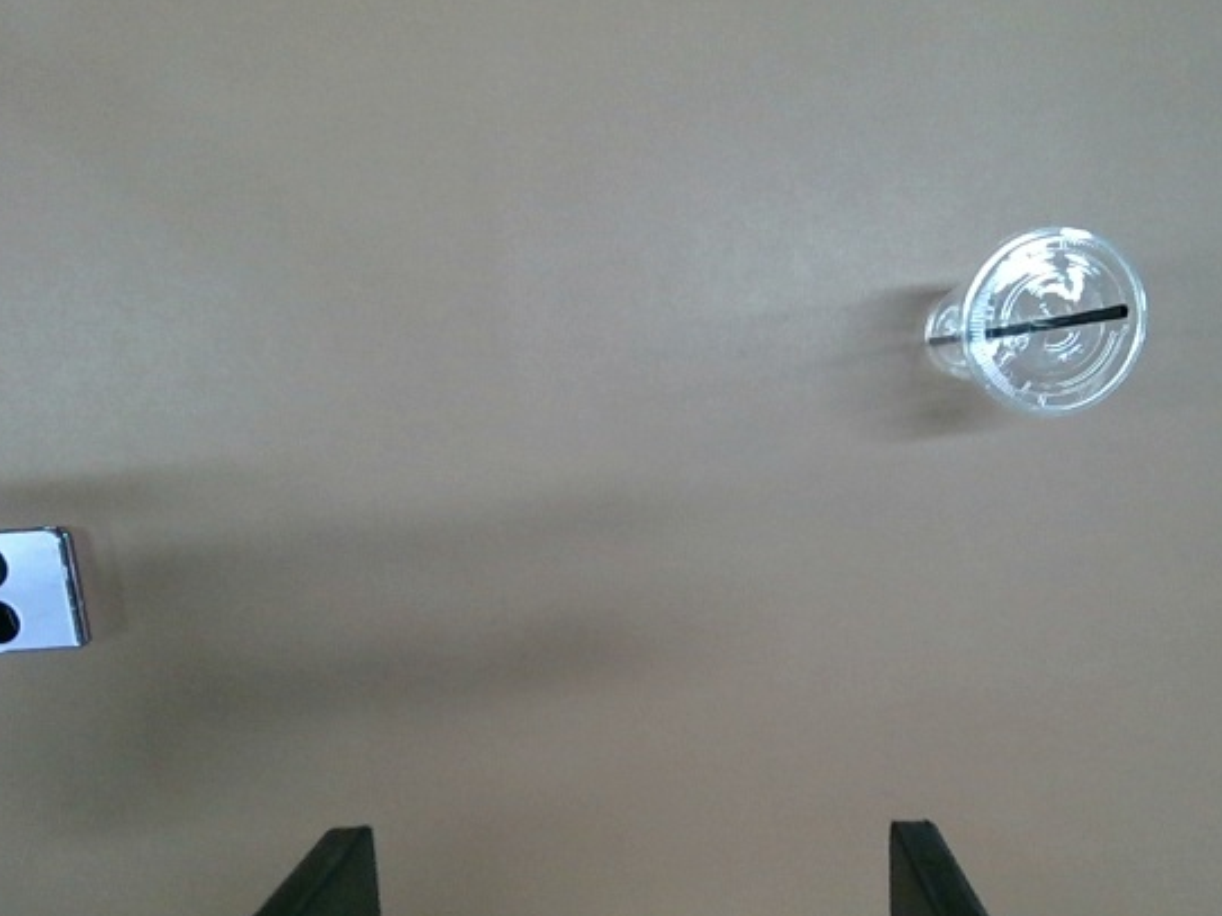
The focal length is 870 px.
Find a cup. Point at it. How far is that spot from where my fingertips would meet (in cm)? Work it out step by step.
Where the fingertips would meet: pixel (634, 838), depth ≈ 16.4 cm
Cup: pixel (1043, 327), depth ≈ 46.0 cm
Forward = object depth - fingertip depth = 46.0 - 16.4 = 29.6 cm
Right of the fingertips ≈ 19.7 cm
Down from the fingertips ≈ -16.2 cm
Distance = √(forward² + right² + down²) = √(29.6² + 19.7² + (-16.2)²) = 39.1 cm
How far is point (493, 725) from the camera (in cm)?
64.1
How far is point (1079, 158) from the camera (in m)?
0.572
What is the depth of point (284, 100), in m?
0.564
